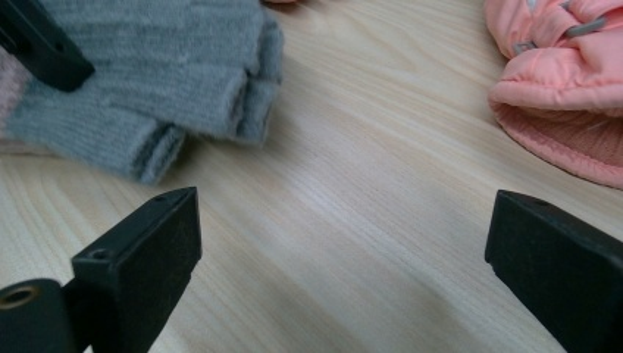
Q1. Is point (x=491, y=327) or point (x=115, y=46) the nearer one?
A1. point (x=491, y=327)

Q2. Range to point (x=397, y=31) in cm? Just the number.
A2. 20.0

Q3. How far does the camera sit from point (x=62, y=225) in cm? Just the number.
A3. 13.9

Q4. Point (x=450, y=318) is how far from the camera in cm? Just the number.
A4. 11.3

